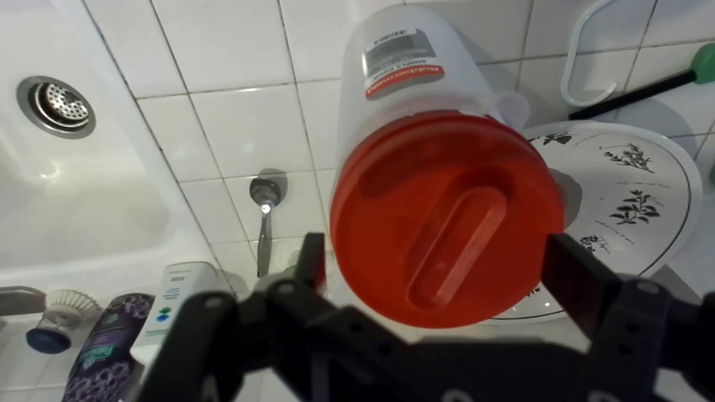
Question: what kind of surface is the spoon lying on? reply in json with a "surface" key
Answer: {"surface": "white tiled countertop"}

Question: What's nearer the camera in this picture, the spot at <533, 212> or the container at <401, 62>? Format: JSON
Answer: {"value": "spot at <533, 212>"}

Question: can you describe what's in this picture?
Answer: a gripper's dark fingers are around a clear pitcher with a big lid, above a counter with a spoon, a patterned plate and some bottles next to a sink.

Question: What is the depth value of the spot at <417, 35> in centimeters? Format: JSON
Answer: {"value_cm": 28.9}

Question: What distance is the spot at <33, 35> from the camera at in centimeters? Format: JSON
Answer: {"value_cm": 57.8}

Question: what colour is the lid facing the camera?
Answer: red

